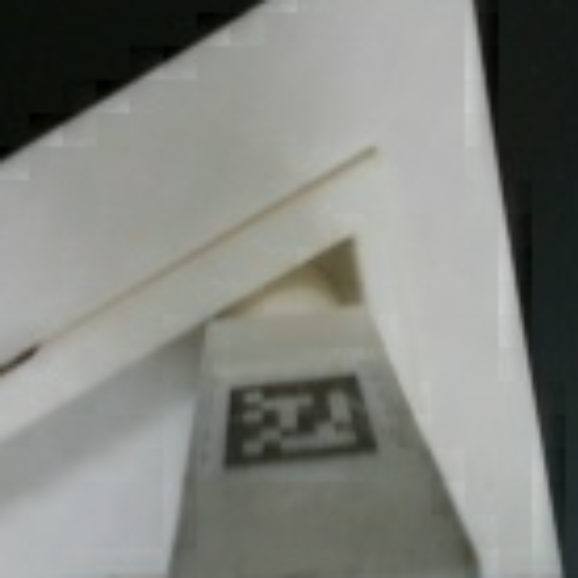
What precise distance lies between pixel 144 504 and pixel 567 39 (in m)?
0.11

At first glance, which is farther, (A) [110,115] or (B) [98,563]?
(B) [98,563]

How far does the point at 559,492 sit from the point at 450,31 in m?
0.08

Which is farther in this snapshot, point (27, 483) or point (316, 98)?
point (27, 483)

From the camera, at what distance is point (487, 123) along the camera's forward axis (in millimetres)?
121

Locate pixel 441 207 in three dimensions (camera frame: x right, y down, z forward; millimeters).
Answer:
(28, -8, 123)

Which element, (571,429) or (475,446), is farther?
(571,429)

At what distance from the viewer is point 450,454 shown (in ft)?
0.42

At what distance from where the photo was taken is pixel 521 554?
13.3 cm

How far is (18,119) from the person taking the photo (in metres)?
0.15

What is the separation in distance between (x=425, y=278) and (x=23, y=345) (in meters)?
0.08

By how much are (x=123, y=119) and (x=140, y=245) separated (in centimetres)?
1.3

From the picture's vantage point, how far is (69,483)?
15.6 cm

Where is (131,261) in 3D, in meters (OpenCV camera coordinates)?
(-0.029, -0.003, 0.123)

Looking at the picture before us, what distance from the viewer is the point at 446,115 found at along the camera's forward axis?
0.12 m

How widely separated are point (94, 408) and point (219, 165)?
0.179ft

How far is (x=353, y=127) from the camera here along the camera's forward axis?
0.396 ft

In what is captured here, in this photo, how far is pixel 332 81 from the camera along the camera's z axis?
12.0cm

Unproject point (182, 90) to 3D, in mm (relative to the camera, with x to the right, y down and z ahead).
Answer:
(-19, -20, 119)

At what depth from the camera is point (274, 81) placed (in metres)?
0.12

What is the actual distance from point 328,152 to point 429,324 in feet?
0.09
